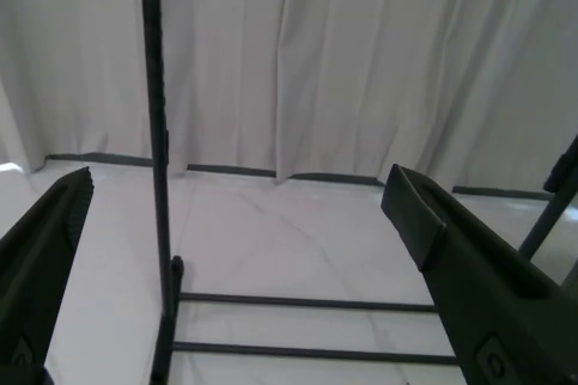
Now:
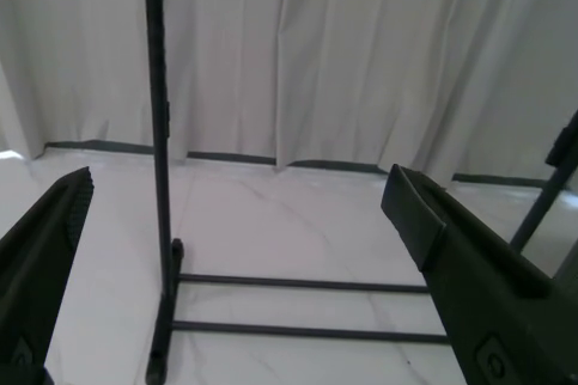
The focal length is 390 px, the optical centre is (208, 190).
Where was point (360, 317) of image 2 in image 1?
[360, 337]
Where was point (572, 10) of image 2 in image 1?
[573, 24]
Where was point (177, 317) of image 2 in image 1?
[177, 338]
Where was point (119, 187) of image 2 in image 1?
[119, 200]
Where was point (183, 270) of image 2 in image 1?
[183, 289]
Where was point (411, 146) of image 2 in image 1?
[411, 157]
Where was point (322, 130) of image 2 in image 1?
[322, 143]
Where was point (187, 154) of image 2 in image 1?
[187, 167]
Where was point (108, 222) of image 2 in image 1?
[108, 238]
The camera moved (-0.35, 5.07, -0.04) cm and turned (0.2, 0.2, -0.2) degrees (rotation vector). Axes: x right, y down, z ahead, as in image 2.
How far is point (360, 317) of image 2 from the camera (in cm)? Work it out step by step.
In image 1: (360, 337)
Lens distortion: small
Without the rotation = (360, 337) rotated by (-0.2, -0.2, 0.2) degrees = (358, 339)
Disparity in y = 339 - 317 = 22 px
Pixels from centre = 339 - 190 = 149 px
Depth = (focal length × move down - pixels from centre × move ahead) / disparity = (390 × 5.07 - 149 × (-0.04)) / 22 = (1977.3 - (-5.96)) / 22 = 1983.26 / 22 = 90.1 cm
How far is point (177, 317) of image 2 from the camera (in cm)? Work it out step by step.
In image 1: (177, 338)
Lens distortion: small
Without the rotation = (177, 338) rotated by (-0.2, -0.2, 0.2) degrees = (175, 339)
Disparity in y = 339 - 317 = 22 px
Pixels from centre = 339 - 190 = 149 px
Depth = (focal length × move down - pixels from centre × move ahead) / disparity = (390 × 5.07 - 149 × (-0.04)) / 22 = (1977.3 - (-5.96)) / 22 = 1983.26 / 22 = 90.1 cm
